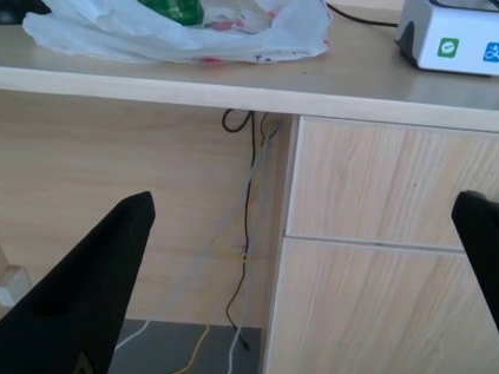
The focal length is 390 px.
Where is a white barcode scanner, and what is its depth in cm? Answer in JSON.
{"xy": [460, 35], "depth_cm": 35.7}
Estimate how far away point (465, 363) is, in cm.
51.9
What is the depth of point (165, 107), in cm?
77.6
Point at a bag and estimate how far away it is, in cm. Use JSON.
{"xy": [145, 41], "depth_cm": 30.4}
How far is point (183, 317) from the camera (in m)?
1.139
